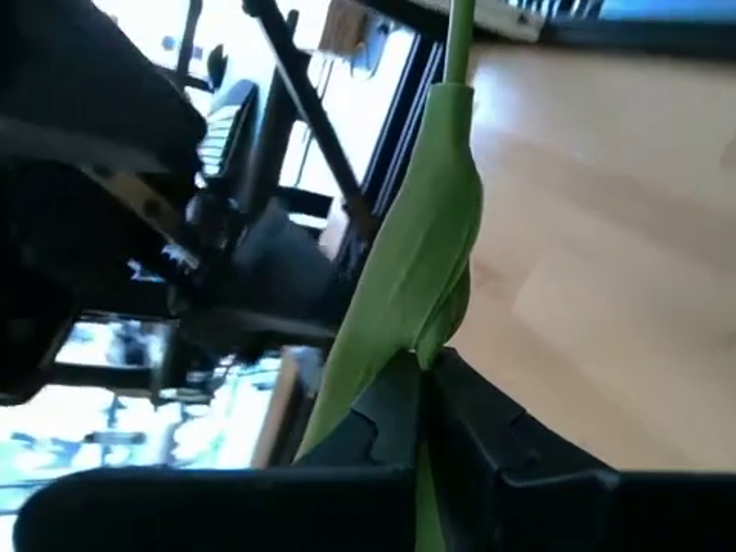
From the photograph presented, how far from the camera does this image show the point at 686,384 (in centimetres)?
26.9

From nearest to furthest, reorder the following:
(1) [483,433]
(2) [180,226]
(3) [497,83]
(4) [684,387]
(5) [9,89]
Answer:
(1) [483,433]
(5) [9,89]
(2) [180,226]
(4) [684,387]
(3) [497,83]

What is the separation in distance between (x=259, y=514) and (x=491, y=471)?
3.4 centimetres

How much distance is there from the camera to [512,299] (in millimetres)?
403

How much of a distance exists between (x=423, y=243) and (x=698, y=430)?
24.5 cm

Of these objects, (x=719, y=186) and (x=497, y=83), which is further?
(x=497, y=83)

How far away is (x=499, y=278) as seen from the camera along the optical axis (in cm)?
42.3

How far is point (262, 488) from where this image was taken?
3.5 centimetres

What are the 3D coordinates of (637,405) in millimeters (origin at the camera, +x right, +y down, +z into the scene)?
(161, 78, 291)

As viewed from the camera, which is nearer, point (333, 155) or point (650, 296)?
point (650, 296)

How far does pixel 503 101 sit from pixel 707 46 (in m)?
0.190

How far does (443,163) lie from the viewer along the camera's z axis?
0.100m

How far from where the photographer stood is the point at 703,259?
27.4cm

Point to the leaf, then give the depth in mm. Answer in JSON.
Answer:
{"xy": [413, 292], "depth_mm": 103}

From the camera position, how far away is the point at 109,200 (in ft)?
0.513

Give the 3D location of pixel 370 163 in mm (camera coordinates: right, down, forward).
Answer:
(3, -140, 621)

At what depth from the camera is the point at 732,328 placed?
10.02 inches

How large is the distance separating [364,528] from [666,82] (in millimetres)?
374
